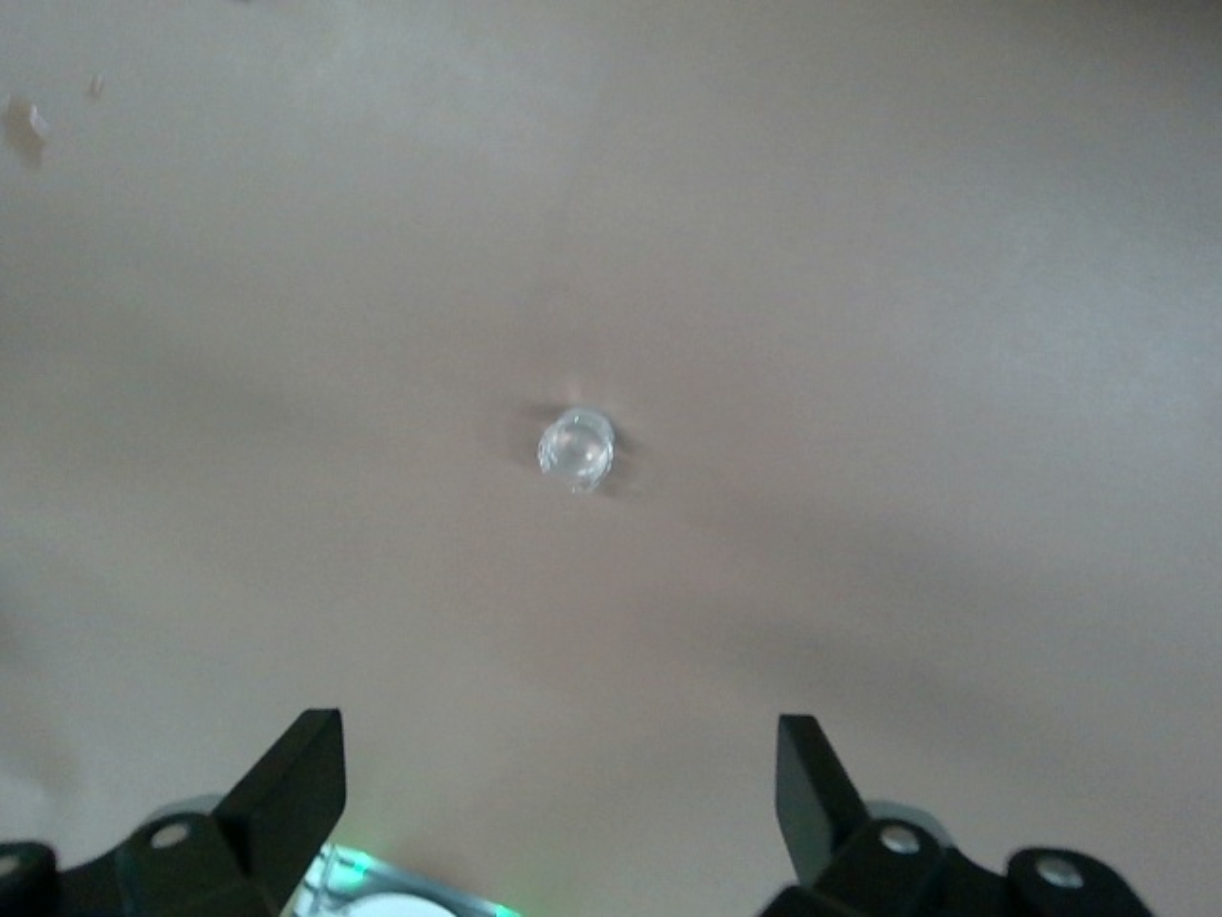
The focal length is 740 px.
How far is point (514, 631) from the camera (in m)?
0.58
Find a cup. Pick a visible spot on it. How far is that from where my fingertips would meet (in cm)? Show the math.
Where the fingertips would meet: at (567, 730), depth ≈ 16.4 cm
Cup: at (575, 446), depth ≈ 50.4 cm
Ahead = object depth - fingertip depth = 50.4 - 16.4 = 34.0 cm
Right of the fingertips ≈ -1.6 cm
Down from the fingertips ≈ -7.0 cm
Straight-line distance = √(ahead² + right² + down²) = √(34.0² + (-1.6)² + (-7.0)²) = 34.7 cm
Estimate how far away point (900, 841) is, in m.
0.10
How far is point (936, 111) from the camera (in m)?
0.47
